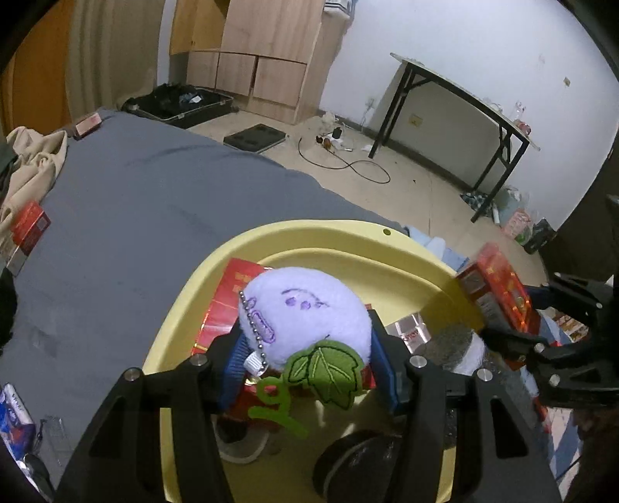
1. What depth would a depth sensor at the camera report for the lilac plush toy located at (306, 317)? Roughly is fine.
0.10 meters
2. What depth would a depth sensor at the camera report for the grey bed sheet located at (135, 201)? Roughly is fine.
0.20 meters
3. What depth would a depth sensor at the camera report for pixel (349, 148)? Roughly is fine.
1.41 meters
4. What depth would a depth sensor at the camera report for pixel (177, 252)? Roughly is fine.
0.18 meters
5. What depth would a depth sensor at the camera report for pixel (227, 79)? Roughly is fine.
1.30 meters
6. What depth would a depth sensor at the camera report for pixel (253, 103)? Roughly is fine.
1.41 meters
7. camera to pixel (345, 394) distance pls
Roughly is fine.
0.08 meters
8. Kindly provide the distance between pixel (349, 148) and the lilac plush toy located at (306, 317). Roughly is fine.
1.52 meters
